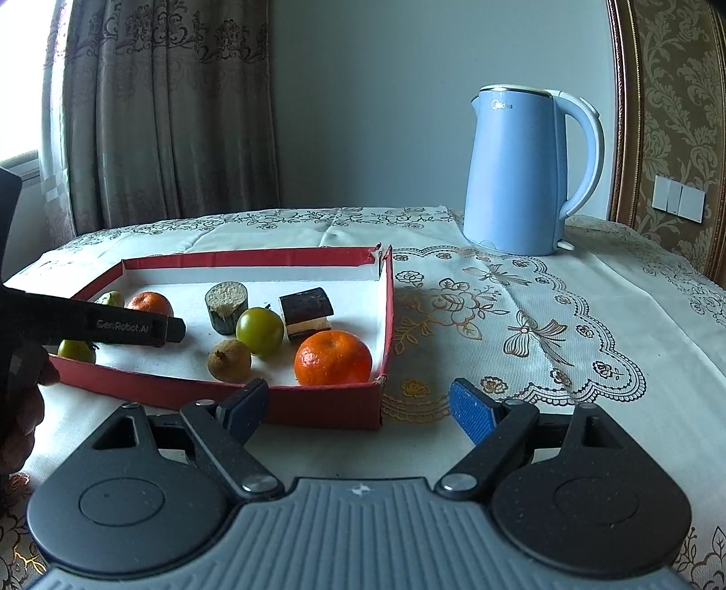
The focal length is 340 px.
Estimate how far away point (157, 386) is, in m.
0.165
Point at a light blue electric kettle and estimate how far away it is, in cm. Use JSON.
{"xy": [517, 209], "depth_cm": 40.0}
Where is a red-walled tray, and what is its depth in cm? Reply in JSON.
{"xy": [356, 277], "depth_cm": 33.3}
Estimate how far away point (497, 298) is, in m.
0.301
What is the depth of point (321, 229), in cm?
51.3
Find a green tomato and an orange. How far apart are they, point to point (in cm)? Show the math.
Green tomato: pixel (261, 328), depth ≈ 22.3 cm
Orange: pixel (331, 357), depth ≈ 18.5 cm
Difference across the image ≈ 5.3 cm
Depth difference = 22.3 - 18.5 = 3.8 cm
Total distance = √(difference across the image² + depth difference²) = √(5.3² + 3.8²) = 6.5 cm
